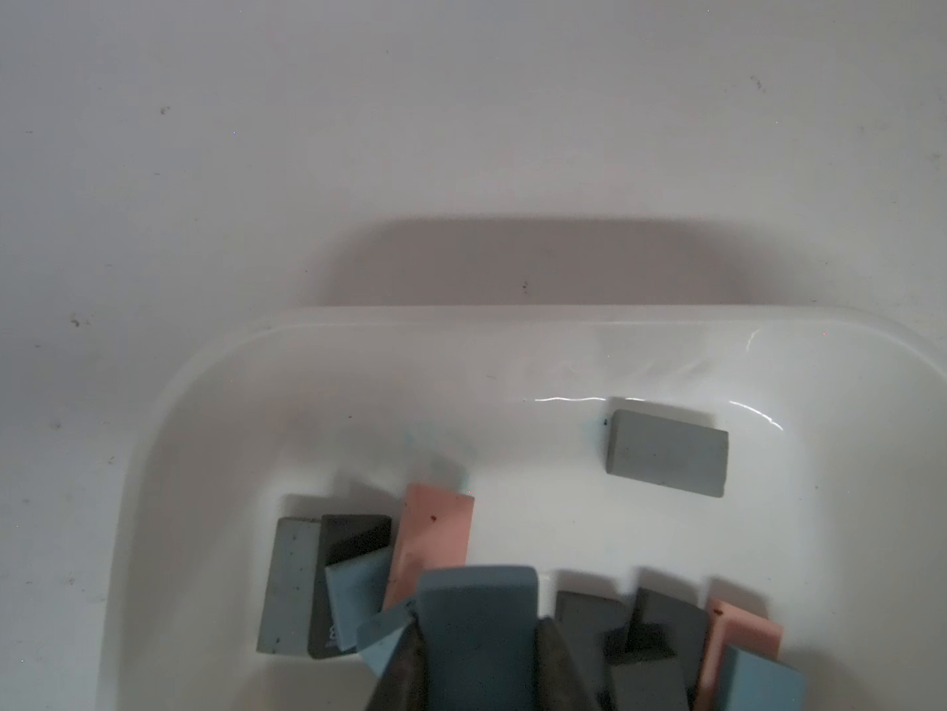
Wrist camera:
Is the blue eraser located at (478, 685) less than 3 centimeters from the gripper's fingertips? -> yes
